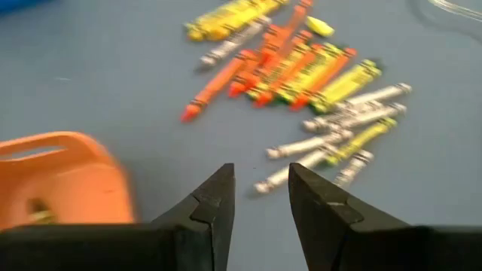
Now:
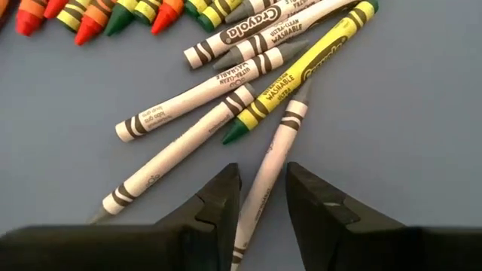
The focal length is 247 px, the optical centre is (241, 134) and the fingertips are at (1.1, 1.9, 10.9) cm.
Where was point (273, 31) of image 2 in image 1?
[349, 122]
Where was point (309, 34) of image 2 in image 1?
[364, 128]
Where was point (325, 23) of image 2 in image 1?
[371, 123]
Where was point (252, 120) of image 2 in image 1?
[335, 161]
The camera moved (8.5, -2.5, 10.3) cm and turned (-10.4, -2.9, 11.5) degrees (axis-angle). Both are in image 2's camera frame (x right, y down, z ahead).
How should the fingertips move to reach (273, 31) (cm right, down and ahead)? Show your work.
Same point in image 1: (349, 122)
Lens distortion: small
With the camera's turn undone = (349, 122) rotated by (10.4, 2.9, -11.5) degrees = (359, 51)
Parallax in x = 359 - 273 = 86 px
Pixels from centre = 359 - 241 = 118 px
Depth = (focal length * move right - pixels from centre * move ahead) / parallax = (247 * 8.5 - 118 * 10.3) / 86 = (2099.5 - 1215.4) / 86 = 884.1 / 86 = 10.3 cm
Right of the camera = (x - centre x) * depth / focal length = (273 - 241) * 10.3 / 247 = 1.3 cm
Down from the camera = (y - centre y) * depth / focal length = (31 - 134) * 10.3 / 247 = -4.3 cm
Offset = (right, down, depth) - fingertips = (1.3, -4.3, 10.3) - (1.1, 1.9, 10.9) = (0.2, -6.2, -0.6) cm
Between the fingers? no
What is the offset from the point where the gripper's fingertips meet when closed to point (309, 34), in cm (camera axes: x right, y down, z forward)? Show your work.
Same point in image 1: (364, 128)
Lens distortion: small
With the camera's turn undone = (364, 128) rotated by (10.4, 2.9, -11.5) degrees = (376, 54)
Parallax in x = 376 - 309 = 67 px
Pixels from centre = 376 - 241 = 135 px
Depth = (focal length * move right - pixels from centre * move ahead) / parallax = (247 * 8.5 - 135 * 10.3) / 67 = (2099.5 - 1390.5) / 67 = 709 / 67 = 10.6 cm
Right of the camera = (x - centre x) * depth / focal length = (309 - 241) * 10.6 / 247 = 2.9 cm
Down from the camera = (y - centre y) * depth / focal length = (34 - 134) * 10.6 / 247 = -4.3 cm
Offset = (right, down, depth) - fingertips = (2.9, -4.3, 10.6) - (1.1, 1.9, 10.9) = (1.8, -6.2, -0.3) cm
Between the fingers? no
